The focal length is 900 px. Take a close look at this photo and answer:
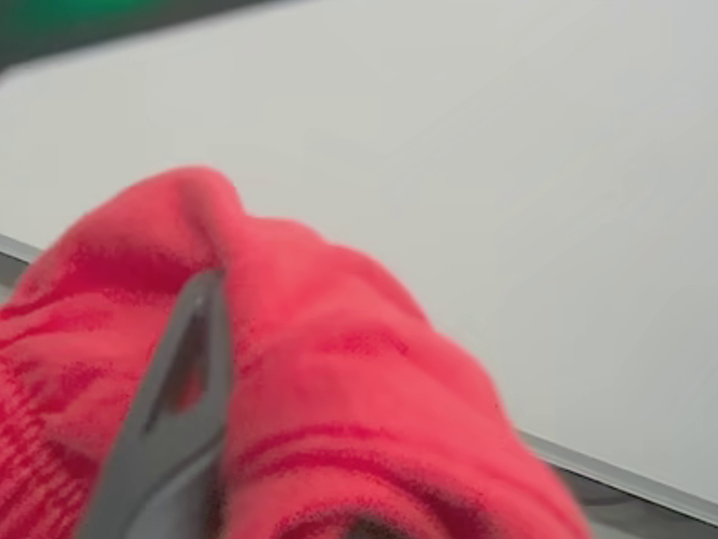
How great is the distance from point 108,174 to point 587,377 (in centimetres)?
42.3

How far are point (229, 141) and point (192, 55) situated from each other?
7.2cm

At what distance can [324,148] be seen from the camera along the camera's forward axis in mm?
672

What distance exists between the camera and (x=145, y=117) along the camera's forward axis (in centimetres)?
71.5

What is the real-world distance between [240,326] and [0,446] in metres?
0.034

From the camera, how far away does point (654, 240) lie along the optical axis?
0.620 meters

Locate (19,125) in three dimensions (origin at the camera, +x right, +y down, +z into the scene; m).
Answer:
(-0.303, -0.129, 0.765)

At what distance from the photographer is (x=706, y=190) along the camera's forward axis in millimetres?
594

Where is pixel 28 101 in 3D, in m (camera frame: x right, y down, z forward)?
(-0.288, -0.147, 0.750)

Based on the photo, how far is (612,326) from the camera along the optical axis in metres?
0.663

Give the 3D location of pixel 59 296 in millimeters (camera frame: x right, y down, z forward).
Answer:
(-35, 3, 102)

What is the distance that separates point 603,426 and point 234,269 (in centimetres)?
66.1

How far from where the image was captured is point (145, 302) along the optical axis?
9.9cm

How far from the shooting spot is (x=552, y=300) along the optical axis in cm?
66.9

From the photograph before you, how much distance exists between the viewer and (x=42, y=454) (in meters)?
0.094

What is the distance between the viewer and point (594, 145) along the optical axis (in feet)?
1.980
